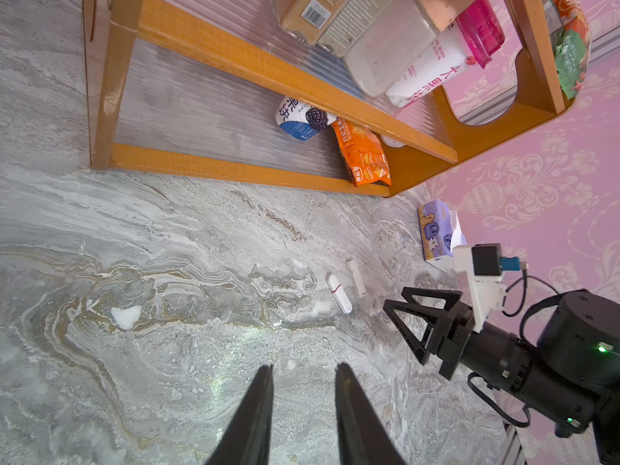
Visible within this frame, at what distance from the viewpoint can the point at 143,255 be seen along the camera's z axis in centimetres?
23.7

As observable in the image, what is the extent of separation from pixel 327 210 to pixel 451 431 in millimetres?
435

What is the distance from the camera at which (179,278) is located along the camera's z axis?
25.1 cm

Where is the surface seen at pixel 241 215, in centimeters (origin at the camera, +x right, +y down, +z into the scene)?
(-8.4, -2.0, 31.9)

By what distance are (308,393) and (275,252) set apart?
0.16m

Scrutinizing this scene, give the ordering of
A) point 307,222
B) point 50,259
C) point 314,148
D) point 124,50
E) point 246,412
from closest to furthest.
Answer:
1. point 246,412
2. point 124,50
3. point 50,259
4. point 307,222
5. point 314,148

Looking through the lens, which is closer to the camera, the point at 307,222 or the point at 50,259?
the point at 50,259

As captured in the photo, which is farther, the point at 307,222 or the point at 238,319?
the point at 307,222

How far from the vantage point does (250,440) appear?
0.06m

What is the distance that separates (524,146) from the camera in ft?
2.15

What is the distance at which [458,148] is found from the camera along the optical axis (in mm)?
447

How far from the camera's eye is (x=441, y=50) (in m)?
0.27

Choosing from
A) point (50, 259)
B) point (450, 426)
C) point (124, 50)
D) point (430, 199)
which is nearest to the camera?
point (124, 50)

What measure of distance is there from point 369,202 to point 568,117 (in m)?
0.51

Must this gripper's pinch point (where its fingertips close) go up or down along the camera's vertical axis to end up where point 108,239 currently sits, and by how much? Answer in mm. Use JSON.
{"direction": "up", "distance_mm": 43}

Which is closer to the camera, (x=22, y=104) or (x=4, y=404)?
(x=4, y=404)

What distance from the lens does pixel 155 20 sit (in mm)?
131

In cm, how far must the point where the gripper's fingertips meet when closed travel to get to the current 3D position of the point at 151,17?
17.5

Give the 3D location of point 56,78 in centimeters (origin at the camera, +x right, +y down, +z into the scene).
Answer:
(-23.1, -13.2, 23.0)

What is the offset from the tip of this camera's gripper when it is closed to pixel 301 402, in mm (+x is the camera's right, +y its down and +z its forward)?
(-8, 131, 203)

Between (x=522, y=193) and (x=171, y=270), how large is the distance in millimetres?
788

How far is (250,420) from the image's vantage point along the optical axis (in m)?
0.07

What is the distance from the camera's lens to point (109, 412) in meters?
0.19

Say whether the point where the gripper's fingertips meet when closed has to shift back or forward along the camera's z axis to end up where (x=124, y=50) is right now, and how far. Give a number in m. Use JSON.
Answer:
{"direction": "forward", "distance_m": 0.037}

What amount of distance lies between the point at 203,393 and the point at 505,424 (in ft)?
2.45

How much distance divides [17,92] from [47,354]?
0.20 metres

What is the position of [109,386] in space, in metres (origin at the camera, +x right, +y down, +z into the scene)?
(-0.153, 0.110, 0.197)
